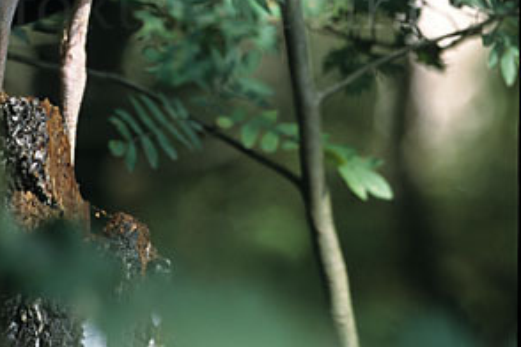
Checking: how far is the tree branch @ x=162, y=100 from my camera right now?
approximately 6.7 feet
